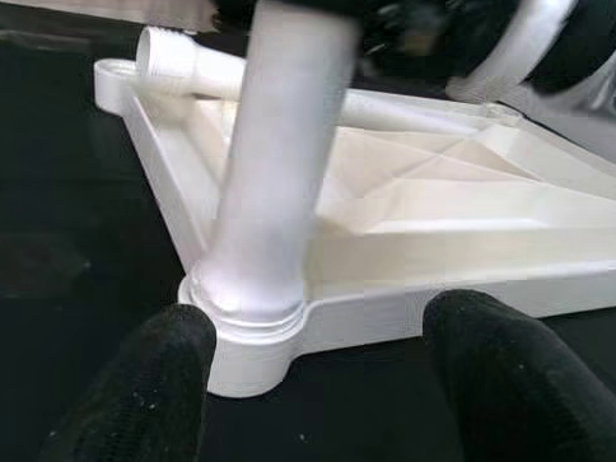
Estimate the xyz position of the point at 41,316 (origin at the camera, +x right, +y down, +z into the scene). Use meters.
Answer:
(-0.115, 0.037, 0.214)

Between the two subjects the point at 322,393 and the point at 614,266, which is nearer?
the point at 322,393

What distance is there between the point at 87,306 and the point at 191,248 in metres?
0.05

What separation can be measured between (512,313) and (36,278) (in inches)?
8.65

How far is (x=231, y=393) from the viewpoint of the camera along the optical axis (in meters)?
0.20

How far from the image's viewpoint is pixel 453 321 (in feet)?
0.30

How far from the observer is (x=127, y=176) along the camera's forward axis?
33.3 centimetres

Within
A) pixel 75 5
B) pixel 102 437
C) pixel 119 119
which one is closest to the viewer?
pixel 102 437

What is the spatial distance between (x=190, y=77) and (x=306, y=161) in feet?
0.72

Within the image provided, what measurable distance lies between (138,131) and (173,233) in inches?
4.26

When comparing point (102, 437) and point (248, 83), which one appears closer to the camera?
point (102, 437)

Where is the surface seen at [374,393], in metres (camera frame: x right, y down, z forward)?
(0.029, 0.072, 0.224)

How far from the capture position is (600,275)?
0.31m

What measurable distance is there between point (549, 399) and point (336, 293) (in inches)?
6.11

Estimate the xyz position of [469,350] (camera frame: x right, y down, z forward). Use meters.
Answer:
(0.026, 0.020, 0.083)

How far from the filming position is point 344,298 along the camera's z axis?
21.9cm

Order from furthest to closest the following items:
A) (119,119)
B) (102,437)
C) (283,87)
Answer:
(119,119), (283,87), (102,437)

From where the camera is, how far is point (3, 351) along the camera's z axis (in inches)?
7.63

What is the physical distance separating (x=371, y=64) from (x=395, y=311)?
4.93 inches

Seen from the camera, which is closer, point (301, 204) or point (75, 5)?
point (301, 204)

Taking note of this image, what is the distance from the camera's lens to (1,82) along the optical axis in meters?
0.43

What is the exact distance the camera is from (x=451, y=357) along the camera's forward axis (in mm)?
88

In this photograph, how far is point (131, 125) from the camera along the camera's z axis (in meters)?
0.36
